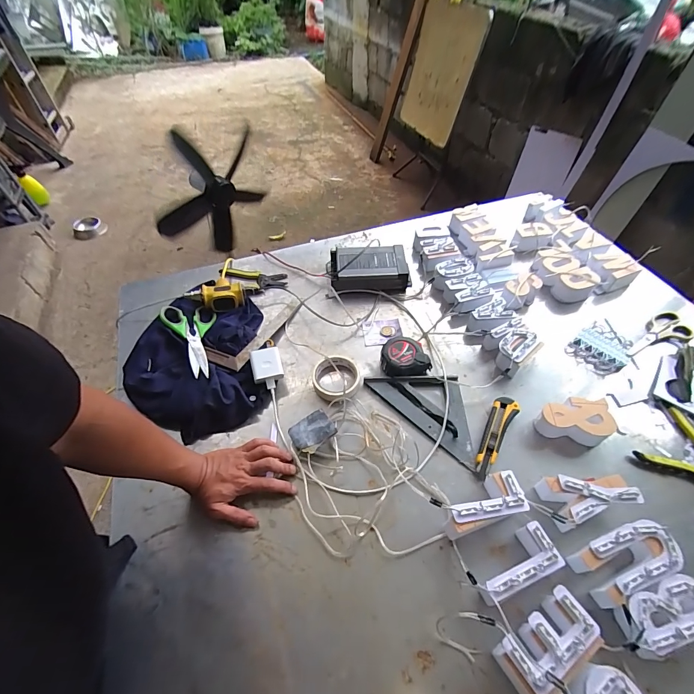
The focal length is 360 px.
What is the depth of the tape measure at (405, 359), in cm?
69.7
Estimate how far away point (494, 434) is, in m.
0.597
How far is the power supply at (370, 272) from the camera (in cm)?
84.2
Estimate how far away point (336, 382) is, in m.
0.662
